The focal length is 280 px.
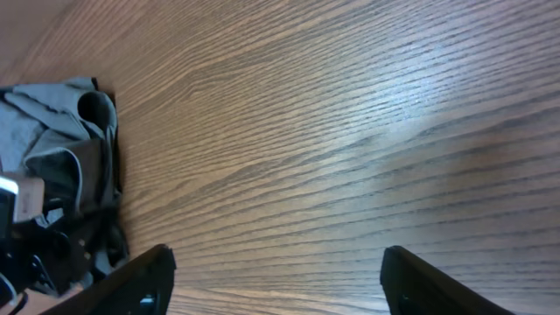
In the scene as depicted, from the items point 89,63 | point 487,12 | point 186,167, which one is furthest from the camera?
point 89,63

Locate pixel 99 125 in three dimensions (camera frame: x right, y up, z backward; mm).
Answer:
(-220, 38, -347)

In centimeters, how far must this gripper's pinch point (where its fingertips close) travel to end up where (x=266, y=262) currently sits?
18.0

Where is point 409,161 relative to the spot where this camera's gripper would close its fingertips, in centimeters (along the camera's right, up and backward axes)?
(9.0, 3.1, -9.7)

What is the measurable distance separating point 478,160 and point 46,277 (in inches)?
15.17

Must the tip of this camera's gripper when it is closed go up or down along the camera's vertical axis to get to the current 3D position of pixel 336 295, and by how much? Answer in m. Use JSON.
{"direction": "down", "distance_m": 0.079}

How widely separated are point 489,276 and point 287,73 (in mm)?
196

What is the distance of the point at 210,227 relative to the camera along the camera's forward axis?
292mm

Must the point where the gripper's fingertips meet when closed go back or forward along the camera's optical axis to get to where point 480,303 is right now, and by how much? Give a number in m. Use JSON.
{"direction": "back", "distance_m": 0.037}

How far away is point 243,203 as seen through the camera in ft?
0.874

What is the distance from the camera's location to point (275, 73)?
0.762 ft

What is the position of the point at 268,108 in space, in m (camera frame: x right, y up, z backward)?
(-0.008, 0.040, -0.240)

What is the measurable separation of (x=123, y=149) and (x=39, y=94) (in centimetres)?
15.3

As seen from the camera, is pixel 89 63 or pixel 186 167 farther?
pixel 89 63

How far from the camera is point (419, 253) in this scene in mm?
196

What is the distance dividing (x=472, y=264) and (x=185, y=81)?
279 millimetres

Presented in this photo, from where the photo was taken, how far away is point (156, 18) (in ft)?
0.951

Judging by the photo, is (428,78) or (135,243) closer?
(428,78)

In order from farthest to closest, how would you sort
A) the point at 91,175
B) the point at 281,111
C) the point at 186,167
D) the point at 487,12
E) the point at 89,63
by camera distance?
1. the point at 89,63
2. the point at 91,175
3. the point at 186,167
4. the point at 281,111
5. the point at 487,12

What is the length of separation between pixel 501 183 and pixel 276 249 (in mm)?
175

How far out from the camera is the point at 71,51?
14.75 inches

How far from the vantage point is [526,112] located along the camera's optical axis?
15.8 centimetres

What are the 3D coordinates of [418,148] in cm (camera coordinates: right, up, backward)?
(9.4, 0.5, -18.8)

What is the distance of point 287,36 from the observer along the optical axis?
0.730ft

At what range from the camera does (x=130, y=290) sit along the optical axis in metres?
0.068

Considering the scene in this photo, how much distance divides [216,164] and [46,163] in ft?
0.615

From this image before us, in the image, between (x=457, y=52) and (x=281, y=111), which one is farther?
(x=281, y=111)
